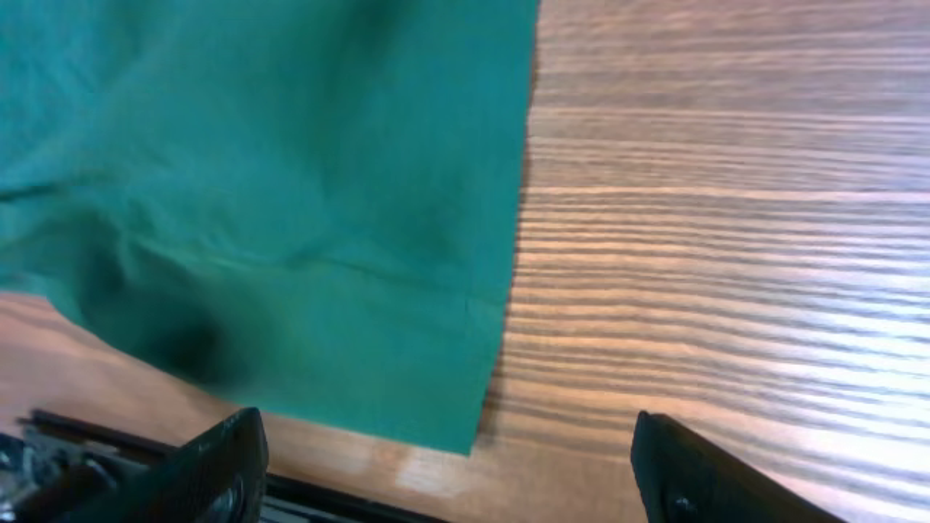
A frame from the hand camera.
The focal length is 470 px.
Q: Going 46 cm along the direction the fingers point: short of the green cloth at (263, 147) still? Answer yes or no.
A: no
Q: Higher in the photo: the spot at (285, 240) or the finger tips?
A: the spot at (285, 240)
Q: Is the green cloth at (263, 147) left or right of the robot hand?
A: left
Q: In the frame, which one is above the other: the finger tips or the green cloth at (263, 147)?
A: the green cloth at (263, 147)
